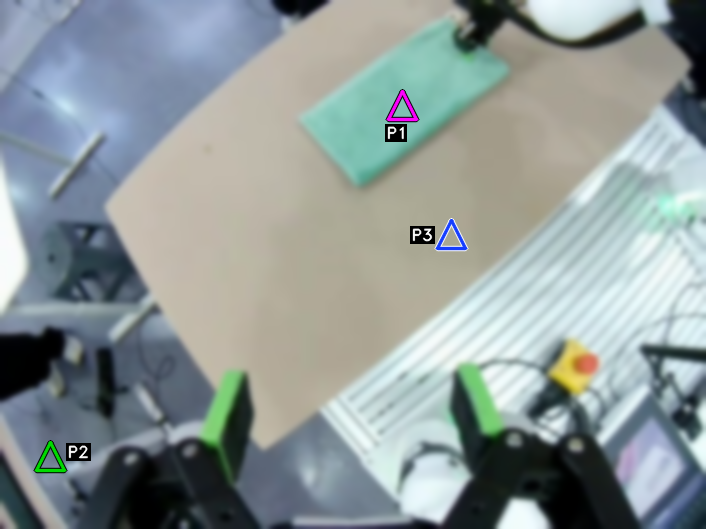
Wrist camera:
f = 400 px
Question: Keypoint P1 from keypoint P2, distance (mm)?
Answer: 2608 millimeters

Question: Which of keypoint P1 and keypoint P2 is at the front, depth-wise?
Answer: Keypoint P1

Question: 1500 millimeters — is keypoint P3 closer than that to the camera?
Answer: Yes

